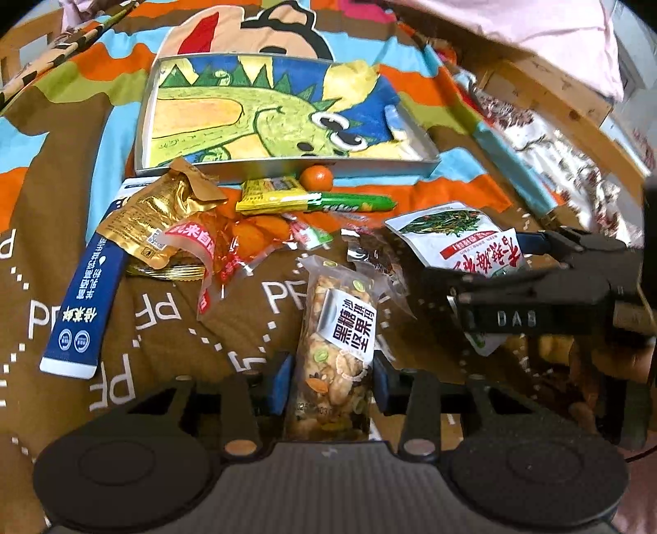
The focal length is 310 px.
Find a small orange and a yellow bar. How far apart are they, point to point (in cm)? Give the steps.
Small orange: pixel (315, 177), depth ≈ 28.1 cm
Yellow bar: pixel (271, 195), depth ≈ 20.7 cm
Difference in the image plane ≈ 4.9 cm
Depth difference = 28.1 - 20.7 = 7.4 cm
Straight-line distance = √(difference in the image plane² + depth difference²) = √(4.9² + 7.4²) = 8.9 cm
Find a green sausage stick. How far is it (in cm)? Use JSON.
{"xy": [353, 203], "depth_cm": 29.4}
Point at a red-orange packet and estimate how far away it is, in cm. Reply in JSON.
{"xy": [230, 242], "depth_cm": 19.0}
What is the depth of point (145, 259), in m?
0.164
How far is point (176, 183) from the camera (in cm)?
19.9
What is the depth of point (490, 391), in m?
0.082
